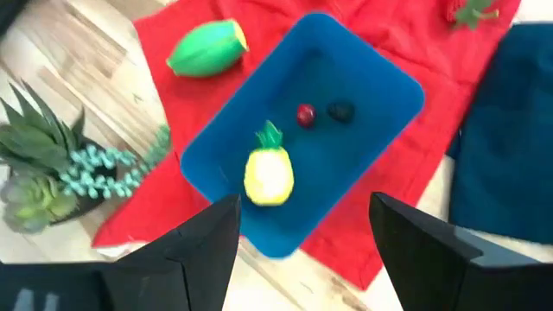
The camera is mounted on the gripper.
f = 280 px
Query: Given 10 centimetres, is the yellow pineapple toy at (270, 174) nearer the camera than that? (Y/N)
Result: N.
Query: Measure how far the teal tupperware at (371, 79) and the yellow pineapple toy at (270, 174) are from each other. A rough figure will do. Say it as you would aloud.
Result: Thirteen centimetres.
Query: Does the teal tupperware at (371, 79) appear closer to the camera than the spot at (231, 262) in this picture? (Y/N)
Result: N.
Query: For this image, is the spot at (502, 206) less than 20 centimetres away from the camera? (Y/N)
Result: N.
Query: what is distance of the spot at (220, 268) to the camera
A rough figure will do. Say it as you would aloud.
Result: Eight centimetres.
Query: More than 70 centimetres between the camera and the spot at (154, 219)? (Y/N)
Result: N.
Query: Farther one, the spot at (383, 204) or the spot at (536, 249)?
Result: The spot at (536, 249).
